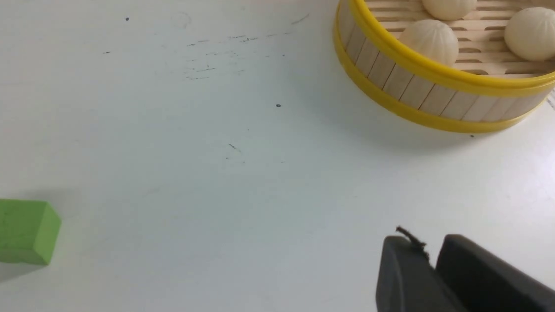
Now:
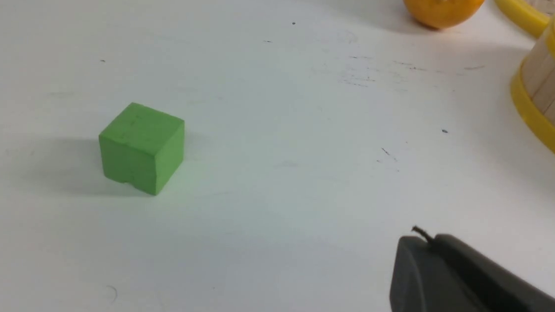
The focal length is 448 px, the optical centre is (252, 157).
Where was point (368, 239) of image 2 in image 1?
[225, 238]
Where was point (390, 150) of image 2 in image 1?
[234, 143]
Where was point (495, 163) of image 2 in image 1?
[319, 125]
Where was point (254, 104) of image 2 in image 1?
[110, 134]
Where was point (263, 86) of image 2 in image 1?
[115, 111]
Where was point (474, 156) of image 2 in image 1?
[302, 124]
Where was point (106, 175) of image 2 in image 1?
[0, 261]
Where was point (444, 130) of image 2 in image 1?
[278, 105]
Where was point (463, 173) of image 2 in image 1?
[294, 146]
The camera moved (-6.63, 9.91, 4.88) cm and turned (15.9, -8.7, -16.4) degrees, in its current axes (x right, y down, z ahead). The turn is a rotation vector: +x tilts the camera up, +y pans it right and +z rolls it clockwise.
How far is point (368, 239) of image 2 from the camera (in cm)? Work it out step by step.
In image 1: (225, 238)
Lens distortion: small
Without the rotation = (225, 238) rotated by (-15.9, 8.7, 16.4) degrees = (251, 373)
Parallax in y = 373 - 239 = 134 px
Pixels from centre = 373 - 157 = 216 px
Depth = (focal length * move down - pixels from centre * move ahead) / parallax = (448 * 9.91 - 216 * 4.88) / 134 = (4439.68 - 1054.08) / 134 = 3385.6 / 134 = 25.3 cm
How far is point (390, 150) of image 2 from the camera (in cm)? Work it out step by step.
In image 1: (234, 143)
Lens distortion: small
Without the rotation = (234, 143) rotated by (-15.9, 8.7, 16.4) degrees = (289, 274)
Parallax in y = 274 - 150 = 124 px
Pixels from centre = 274 - 157 = 117 px
Depth = (focal length * move down - pixels from centre * move ahead) / parallax = (448 * 9.91 - 117 * 4.88) / 124 = (4439.68 - 570.96) / 124 = 3868.72 / 124 = 31.2 cm
